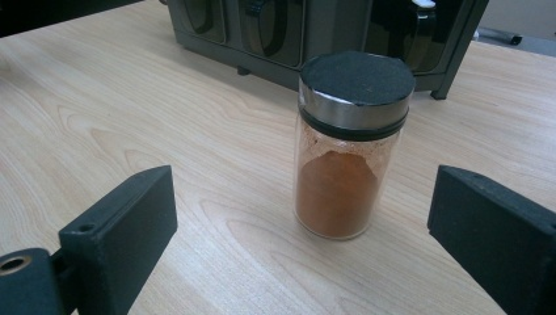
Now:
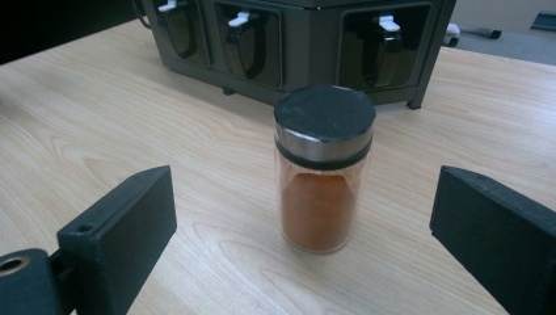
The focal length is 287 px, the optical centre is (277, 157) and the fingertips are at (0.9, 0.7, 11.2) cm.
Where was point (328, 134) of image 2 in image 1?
[362, 98]
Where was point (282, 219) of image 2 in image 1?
[297, 200]
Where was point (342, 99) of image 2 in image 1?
[377, 64]
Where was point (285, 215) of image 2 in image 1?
[301, 195]
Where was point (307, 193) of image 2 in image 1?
[330, 168]
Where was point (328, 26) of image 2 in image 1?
[356, 1]
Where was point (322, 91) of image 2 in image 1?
[354, 56]
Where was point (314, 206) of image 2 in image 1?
[336, 184]
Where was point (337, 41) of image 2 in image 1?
[365, 17]
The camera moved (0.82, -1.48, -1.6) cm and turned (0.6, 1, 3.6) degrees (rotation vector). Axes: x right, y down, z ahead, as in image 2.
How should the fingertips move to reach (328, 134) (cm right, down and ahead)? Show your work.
Match in image 1: (362, 98)
Lens distortion: small
Corrected for the turn = (362, 98) rotated by (-0.6, -1, -3.6) degrees = (353, 96)
Shift in y = 96 − 134 = -38 px
Pixels from centre = 96 − 157 = -61 px
Depth = (focal length × move down − pixels from centre × move ahead) / shift = (287 × (-1.48) − (-61) × (-1.6)) / (-38) = (-424.76 − 97.6) / (-38) = -522.36 / (-38) = 13.7 cm
Right of the camera = (x − centre x) × depth / focal length = (328 − 277) × 13.7 / 287 = 2.4 cm
Down from the camera = (y − centre y) × depth / focal length = (134 − 157) × 13.7 / 287 = -1.1 cm
From the fingertips = (right, down, depth) − fingertips = (2.4, -1.1, 13.7) − (0.9, 0.7, 11.2) = (1.5, -1.8, 2.5) cm
Would closing now pinch that exact spot? no
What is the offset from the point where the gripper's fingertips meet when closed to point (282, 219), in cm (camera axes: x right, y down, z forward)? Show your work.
Match in image 1: (297, 200)
Lens distortion: small
Corrected for the turn = (297, 200) rotated by (-0.6, -1, -3.6) degrees = (295, 202)
Shift in y = 202 − 219 = -17 px
Pixels from centre = 202 − 157 = 45 px
Depth = (focal length × move down − pixels from centre × move ahead) / shift = (287 × (-1.48) − 45 × (-1.6)) / (-17) = (-424.76 − (-72)) / (-17) = -352.76 / (-17) = 20.8 cm
Right of the camera = (x − centre x) × depth / focal length = (282 − 277) × 20.8 / 287 = 0.4 cm
Down from the camera = (y − centre y) × depth / focal length = (219 − 157) × 20.8 / 287 = 4.5 cm
From the fingertips = (right, down, depth) − fingertips = (0.4, 4.5, 20.8) − (0.9, 0.7, 11.2) = (-0.5, 3.8, 9.6) cm
Would closing now pinch that exact spot? no
